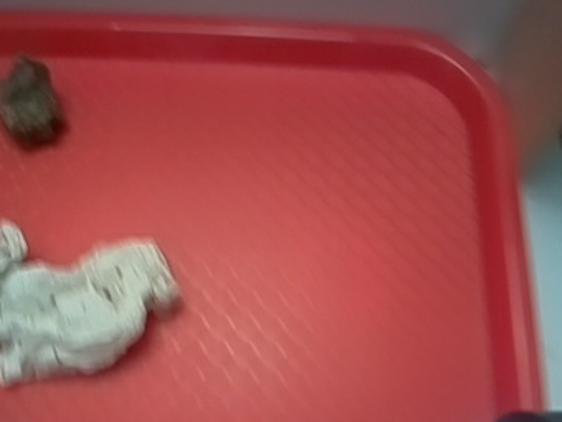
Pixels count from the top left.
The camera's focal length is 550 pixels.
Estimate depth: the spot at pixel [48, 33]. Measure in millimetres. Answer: around 302 millimetres
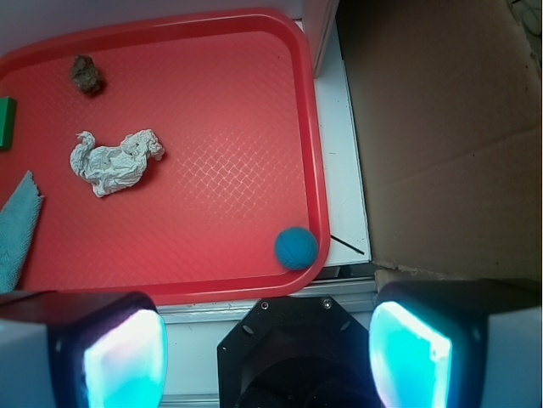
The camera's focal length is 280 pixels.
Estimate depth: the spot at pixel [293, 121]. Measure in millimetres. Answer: around 305 millimetres
